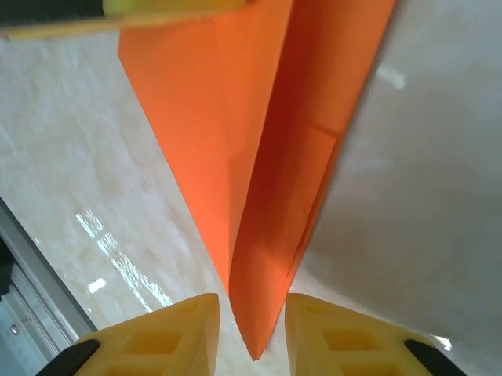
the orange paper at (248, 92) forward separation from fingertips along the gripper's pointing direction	0.03 meters.
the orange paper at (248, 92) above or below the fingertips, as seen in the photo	Above.
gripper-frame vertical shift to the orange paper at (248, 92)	Up: 0.06 meters.
